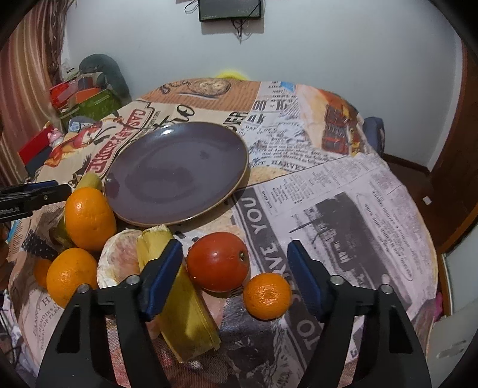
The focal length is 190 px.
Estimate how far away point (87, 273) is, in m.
0.107
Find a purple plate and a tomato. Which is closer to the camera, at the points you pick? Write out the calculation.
Purple plate: pixel (178, 171), depth ~ 23.0 cm
Tomato: pixel (218, 259), depth ~ 12.3 cm
Depths: 12.3 < 23.0
Closer: tomato
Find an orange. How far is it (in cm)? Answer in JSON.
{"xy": [268, 294], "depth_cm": 11.8}
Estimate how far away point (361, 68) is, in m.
0.806
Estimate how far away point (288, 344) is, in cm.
10.5
